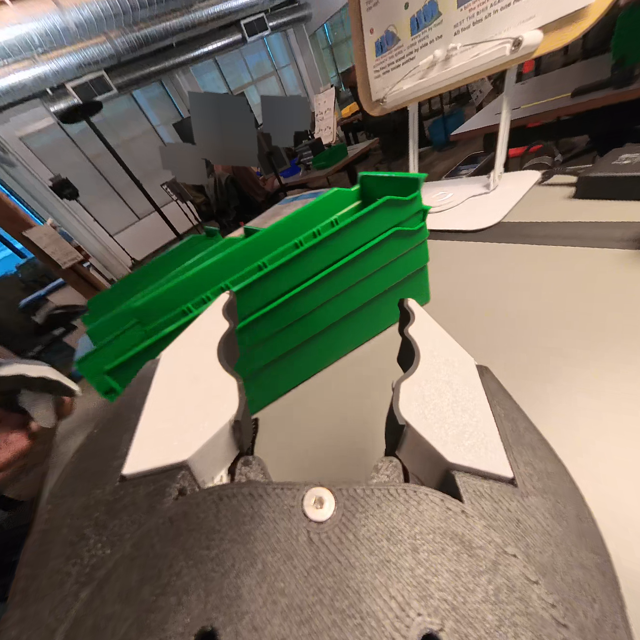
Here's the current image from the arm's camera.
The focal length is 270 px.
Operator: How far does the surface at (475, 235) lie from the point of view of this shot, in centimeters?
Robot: The depth is 34.3 cm.
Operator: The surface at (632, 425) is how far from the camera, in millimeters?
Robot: The surface at (632, 425) sits about 152 mm away.
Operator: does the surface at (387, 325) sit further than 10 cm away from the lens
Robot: Yes.
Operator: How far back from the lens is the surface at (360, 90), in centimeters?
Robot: About 47.3 cm from the camera.
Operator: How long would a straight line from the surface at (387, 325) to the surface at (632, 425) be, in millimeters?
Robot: The distance is about 176 mm.
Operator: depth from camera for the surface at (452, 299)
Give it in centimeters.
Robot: The camera is 27.8 cm from the surface at (452, 299).
